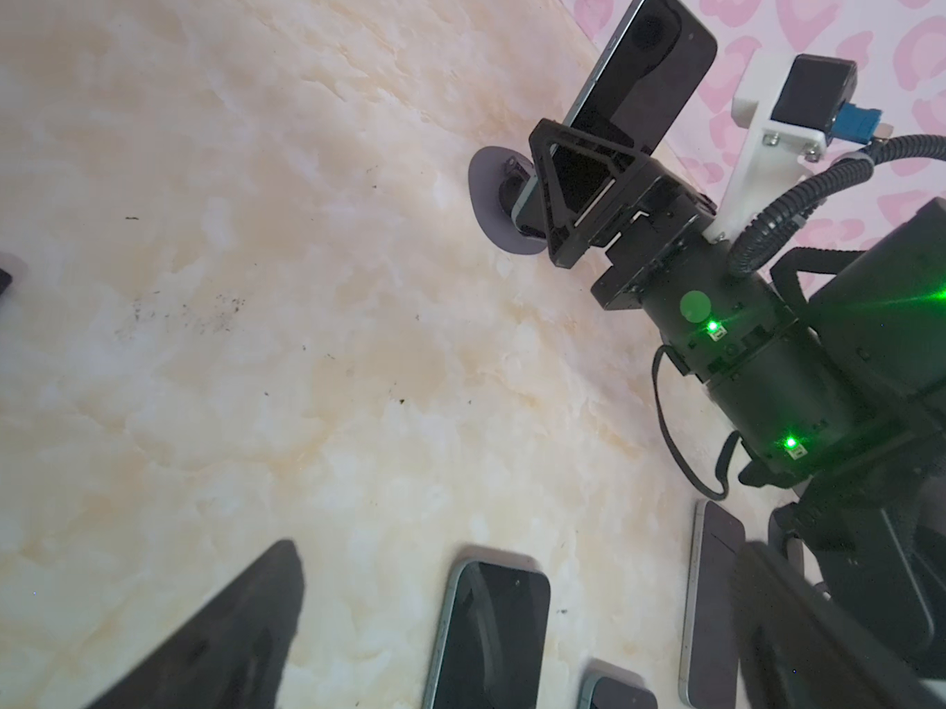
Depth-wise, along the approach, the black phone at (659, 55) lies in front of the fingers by 22.9 cm.
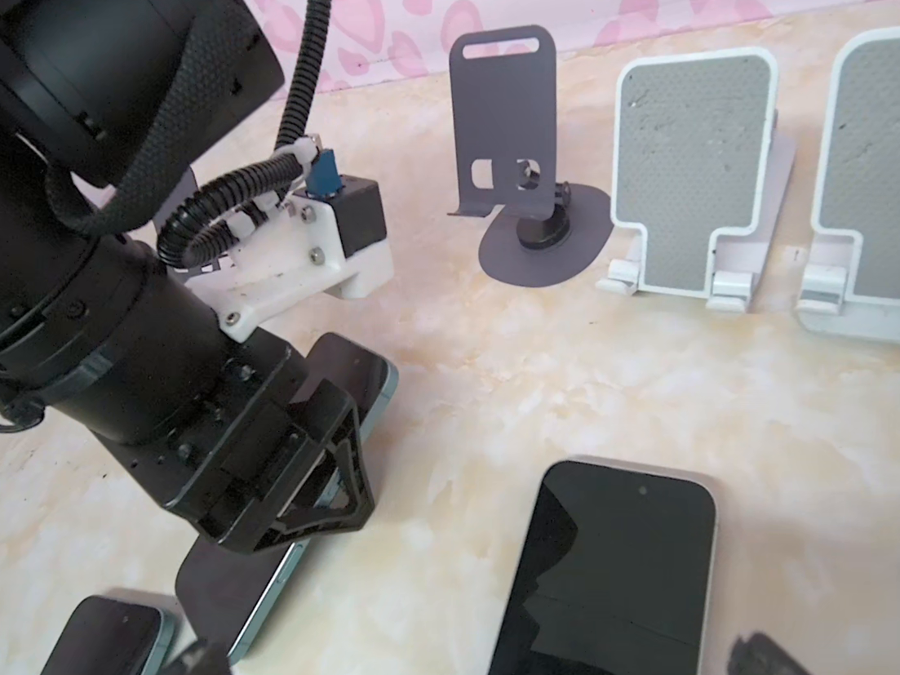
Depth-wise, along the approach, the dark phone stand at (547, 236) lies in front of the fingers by 25.9 cm.
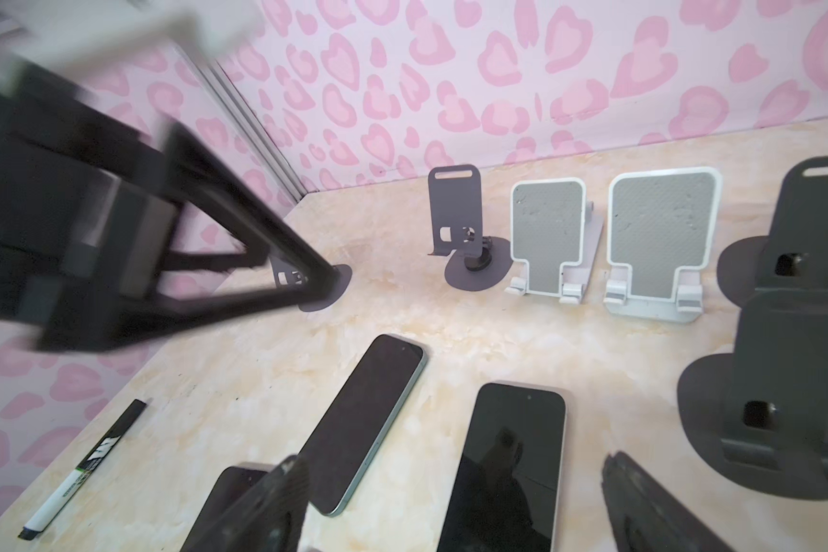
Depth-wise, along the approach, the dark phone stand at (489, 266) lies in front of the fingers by 27.9 cm.
